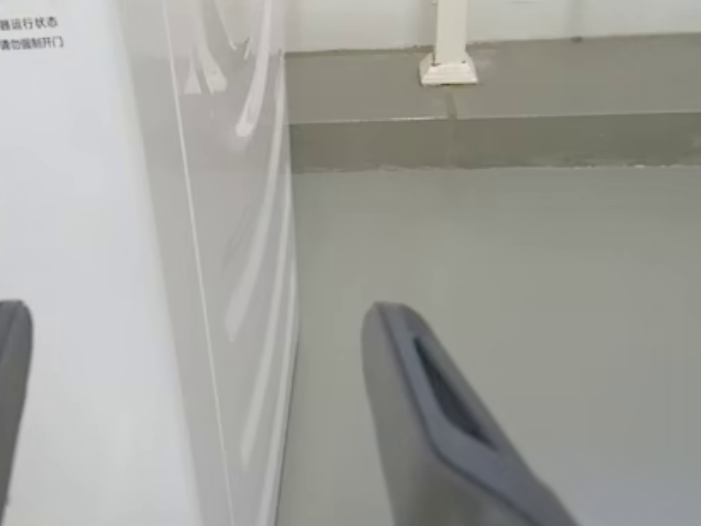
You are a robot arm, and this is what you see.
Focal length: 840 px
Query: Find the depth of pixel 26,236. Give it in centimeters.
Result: 28.0 cm
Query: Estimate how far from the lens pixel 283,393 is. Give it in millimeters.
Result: 644 mm
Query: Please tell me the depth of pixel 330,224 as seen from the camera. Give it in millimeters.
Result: 953 mm
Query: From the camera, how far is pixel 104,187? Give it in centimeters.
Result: 26.9 cm
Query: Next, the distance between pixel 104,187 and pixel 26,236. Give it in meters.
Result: 0.038 m
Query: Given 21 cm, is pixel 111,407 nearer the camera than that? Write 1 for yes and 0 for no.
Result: 0
